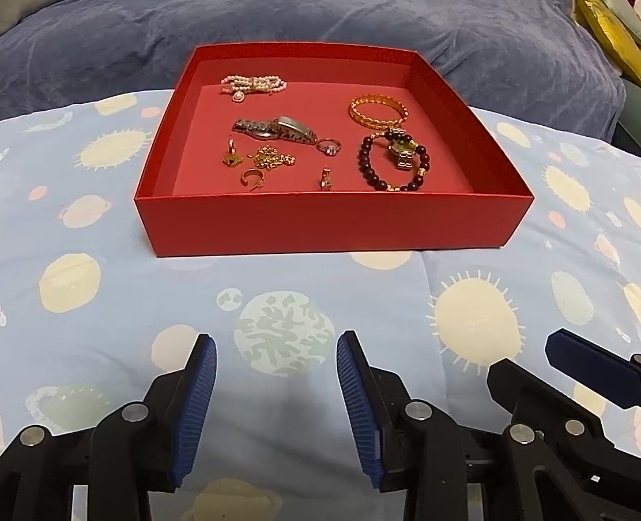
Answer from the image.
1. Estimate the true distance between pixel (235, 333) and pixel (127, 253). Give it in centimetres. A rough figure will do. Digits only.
9
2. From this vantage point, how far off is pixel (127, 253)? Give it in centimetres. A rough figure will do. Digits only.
20
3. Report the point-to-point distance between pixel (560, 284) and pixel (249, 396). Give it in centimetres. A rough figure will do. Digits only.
23
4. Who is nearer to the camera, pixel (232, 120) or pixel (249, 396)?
pixel (249, 396)
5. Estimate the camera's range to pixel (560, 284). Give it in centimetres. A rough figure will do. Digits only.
23
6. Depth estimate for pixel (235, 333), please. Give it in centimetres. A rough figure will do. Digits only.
18
